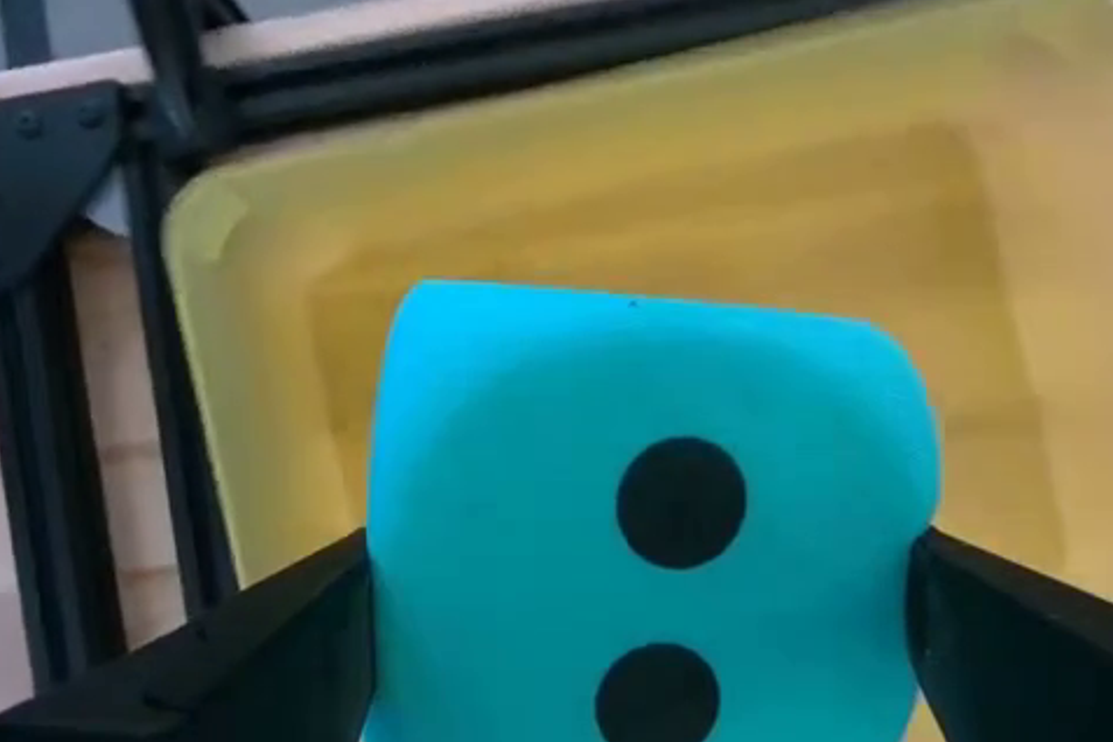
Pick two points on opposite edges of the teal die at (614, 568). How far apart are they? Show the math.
Actual size ~ 6.8 cm
Endpoints: (368, 550), (906, 591)
Size in the image = sqrt((906 - 368)**2 + (591 - 550)**2) = 540 px
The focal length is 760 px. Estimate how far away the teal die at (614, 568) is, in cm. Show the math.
Distance = focal length * actual size / size in the image = 760 * 6.8 / 540 = 9.6 cm
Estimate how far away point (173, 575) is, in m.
0.26
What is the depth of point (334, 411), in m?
0.26
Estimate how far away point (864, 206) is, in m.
0.25
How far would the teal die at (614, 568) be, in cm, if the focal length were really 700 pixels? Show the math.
Distance = focal length * actual size / size in the image = 700 * 6.8 / 540 = 8.8 cm
